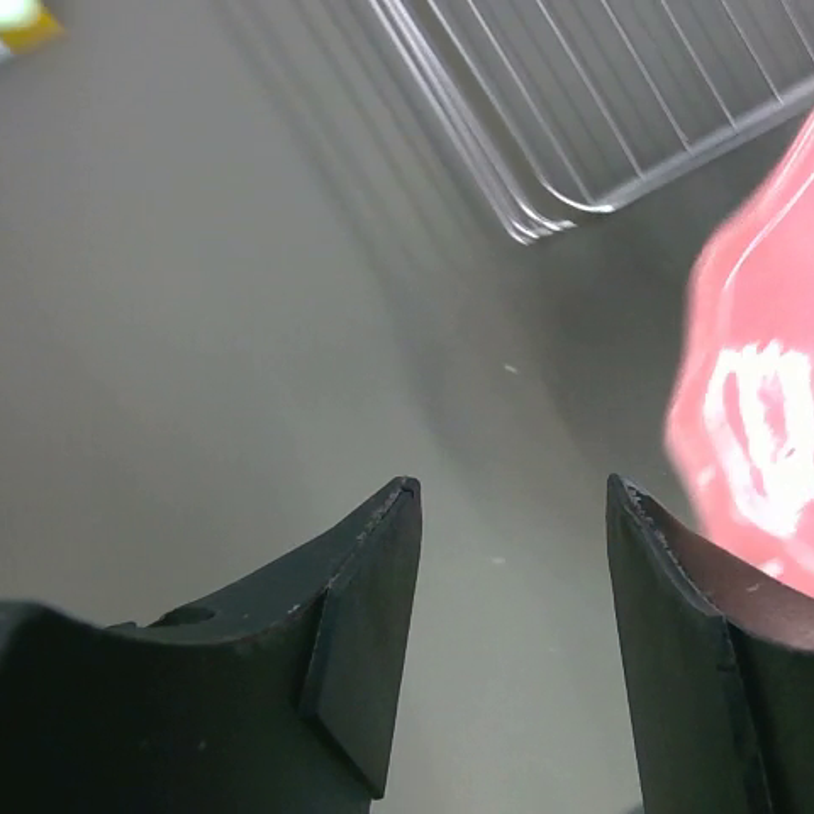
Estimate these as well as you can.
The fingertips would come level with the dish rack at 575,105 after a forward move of 0.254 m.
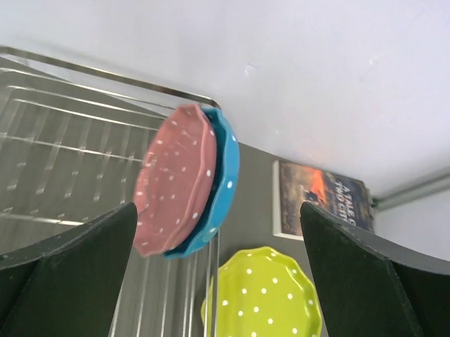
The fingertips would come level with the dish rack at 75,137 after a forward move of 0.238 m.
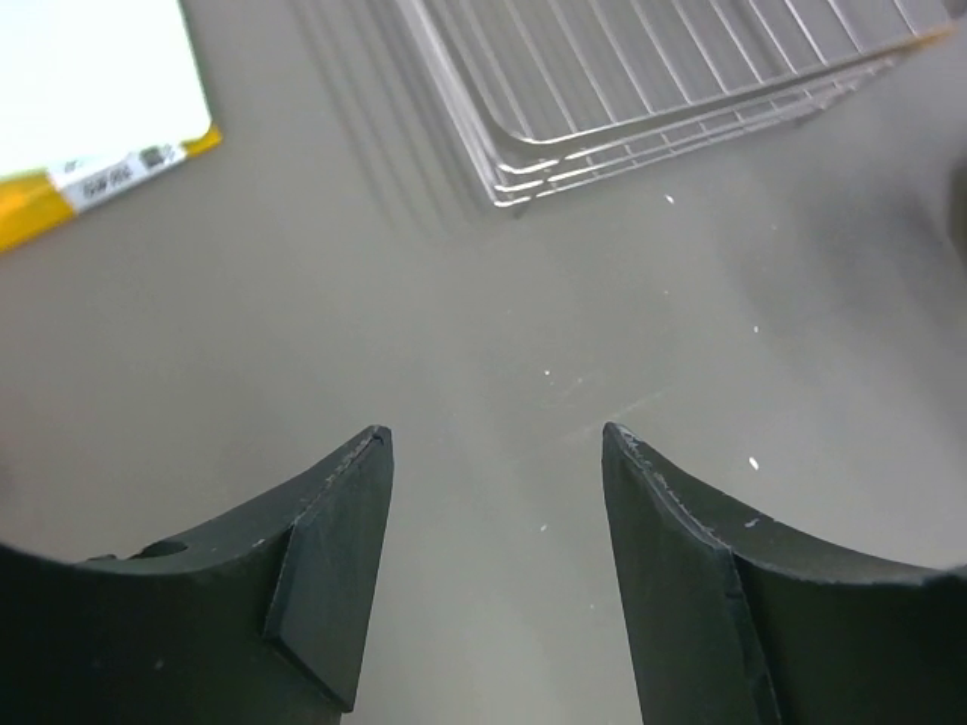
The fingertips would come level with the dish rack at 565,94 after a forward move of 0.333 m.
